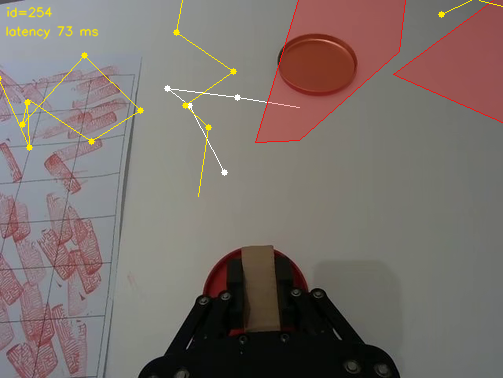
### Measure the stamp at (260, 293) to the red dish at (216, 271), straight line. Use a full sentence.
A string stretched from the stamp at (260, 293) to the red dish at (216, 271) would measure 38 mm.

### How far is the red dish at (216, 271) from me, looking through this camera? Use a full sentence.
The camera sees the red dish at (216, 271) at a depth of 187 mm.

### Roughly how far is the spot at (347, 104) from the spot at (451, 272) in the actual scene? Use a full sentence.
Taking depth into account, the spot at (347, 104) and the spot at (451, 272) are 142 mm apart.

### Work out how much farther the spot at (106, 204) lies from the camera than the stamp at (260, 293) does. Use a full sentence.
The range offset of the spot at (106, 204) beyond the stamp at (260, 293) is 66 mm.

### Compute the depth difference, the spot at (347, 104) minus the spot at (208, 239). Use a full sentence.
How much farther the spot at (347, 104) is than the spot at (208, 239) from the camera: 38 mm.

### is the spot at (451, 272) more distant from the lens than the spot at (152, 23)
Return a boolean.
false

